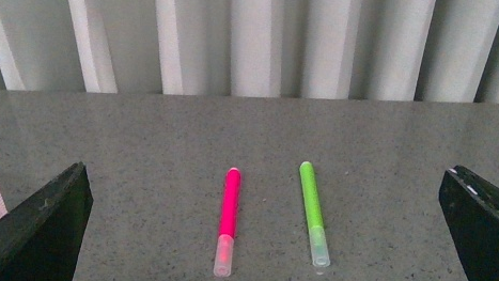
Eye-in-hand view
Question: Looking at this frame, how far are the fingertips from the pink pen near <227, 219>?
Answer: 34.1 cm

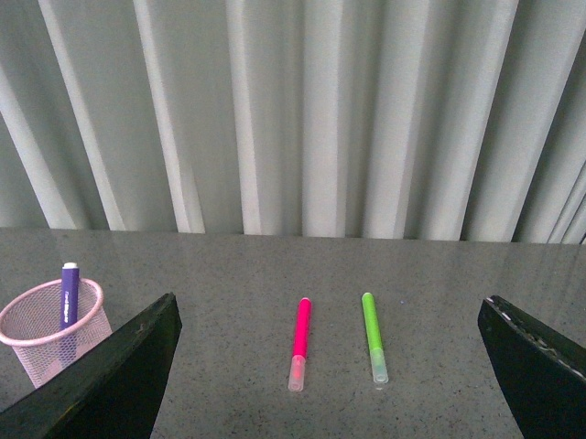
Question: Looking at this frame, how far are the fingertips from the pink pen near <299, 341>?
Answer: 34.0 cm

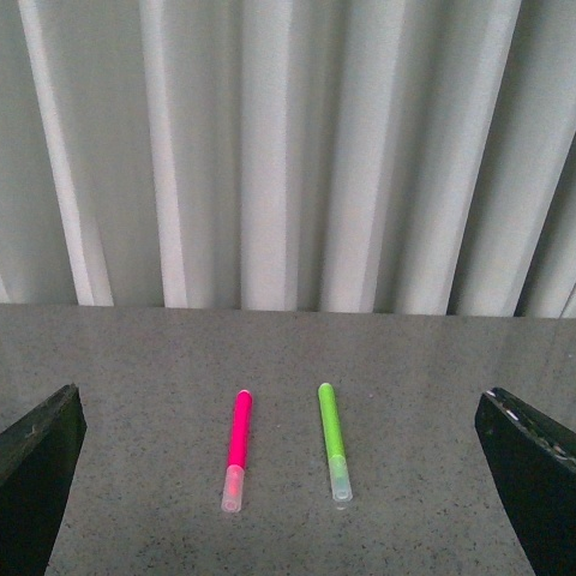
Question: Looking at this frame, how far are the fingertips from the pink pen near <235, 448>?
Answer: 34.1 cm

